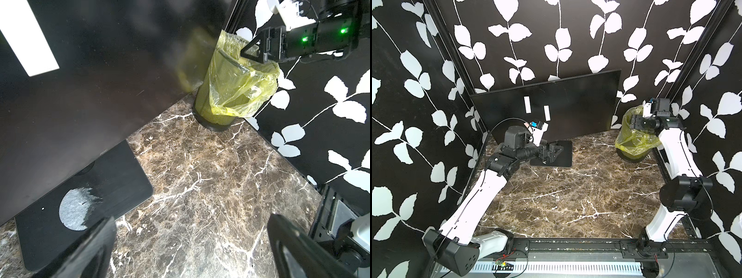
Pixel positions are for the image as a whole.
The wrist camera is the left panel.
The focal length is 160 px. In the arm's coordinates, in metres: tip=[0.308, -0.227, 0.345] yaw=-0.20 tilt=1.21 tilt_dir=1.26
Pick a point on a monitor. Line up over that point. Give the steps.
Monitor: pixel (90, 96)
Going straight down, the gripper lands at: (145, 265)
Error right in the image ≈ -0.106 m
Error up in the image ≈ 0.121 m
Image right, in the arm's axes = (cos(yaw), sin(yaw)) = (cos(-0.20), sin(-0.20)) = (0.980, -0.199)
Image up, in the arm's axes = (-sin(yaw), cos(yaw)) = (0.199, 0.980)
Move = error right × image right + error up × image up = -0.106 × (0.980, -0.199) + 0.121 × (0.199, 0.980) = (-0.080, 0.140) m
Target = tip + move = (0.308, -0.227) + (-0.080, 0.140) = (0.228, -0.087) m
Distance to move = √((-0.080)² + 0.140²) = 0.161 m
Already lined up (within 0.02 m)? 0.161 ≥ 0.02, so no
